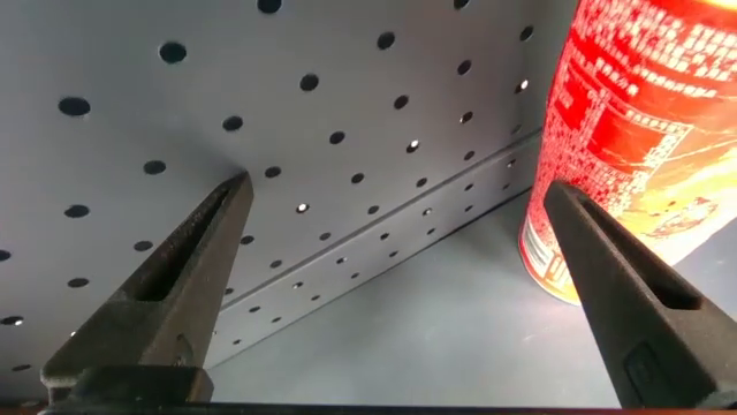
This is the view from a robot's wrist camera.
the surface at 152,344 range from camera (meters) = 0.069
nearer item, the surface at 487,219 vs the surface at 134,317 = surface at 134,317
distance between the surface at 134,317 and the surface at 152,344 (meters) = 0.008
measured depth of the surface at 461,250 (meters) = 0.220
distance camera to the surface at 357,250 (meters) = 0.190
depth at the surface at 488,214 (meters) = 0.226
